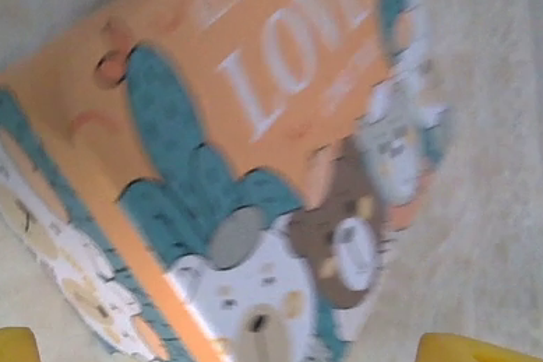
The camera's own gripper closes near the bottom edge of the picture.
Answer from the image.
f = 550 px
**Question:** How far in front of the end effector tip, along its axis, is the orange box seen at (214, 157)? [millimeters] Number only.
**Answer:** 58

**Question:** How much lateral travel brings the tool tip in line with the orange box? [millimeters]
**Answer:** left 3

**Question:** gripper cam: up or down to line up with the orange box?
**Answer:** up

